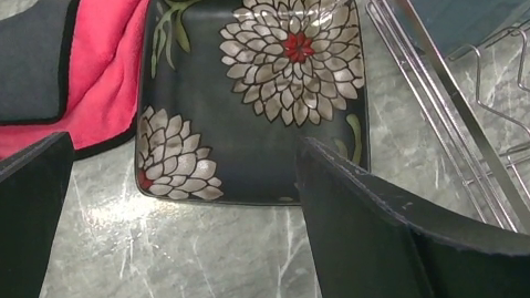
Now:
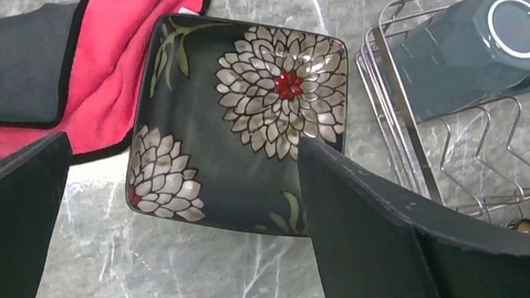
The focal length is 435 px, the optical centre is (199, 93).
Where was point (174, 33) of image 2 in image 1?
[170, 11]
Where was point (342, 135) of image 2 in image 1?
[363, 90]
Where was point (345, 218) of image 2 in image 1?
on the gripper
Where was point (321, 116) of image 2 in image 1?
[337, 74]
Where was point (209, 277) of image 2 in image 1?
[238, 263]
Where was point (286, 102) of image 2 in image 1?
[297, 65]
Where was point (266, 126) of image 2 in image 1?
[279, 93]
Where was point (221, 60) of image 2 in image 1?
[223, 32]
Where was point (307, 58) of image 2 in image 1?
[313, 15]
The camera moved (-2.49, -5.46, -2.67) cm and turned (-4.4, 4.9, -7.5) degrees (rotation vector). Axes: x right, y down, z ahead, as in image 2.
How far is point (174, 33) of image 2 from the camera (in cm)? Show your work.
Match in image 1: (170, 11)
Lens distortion: small
With the camera's turn undone = (170, 11) rotated by (4.4, -4.9, 7.5) degrees = (145, -31)
Parallax in y = -31 − 33 = -64 px
Pixels from centre = -31 − 93 = -124 px
Depth = (focal length × move down − pixels from centre × move ahead) / parallax = (435 × (-5.46) − (-124) × (-2.67)) / (-64) = (-2375.1 − 331.08) / (-64) = -2706.18 / (-64) = 42.3 cm
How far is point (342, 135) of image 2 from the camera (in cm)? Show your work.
Match in image 1: (363, 90)
Lens distortion: small
With the camera's turn undone = (363, 90) rotated by (4.4, -4.9, 7.5) degrees = (323, 76)
Parallax in y = 76 − 135 = -59 px
Pixels from centre = 76 − 93 = -17 px
Depth = (focal length × move down − pixels from centre × move ahead) / parallax = (435 × (-5.46) − (-17) × (-2.67)) / (-59) = (-2375.1 − 45.39) / (-59) = -2420.49 / (-59) = 41.0 cm
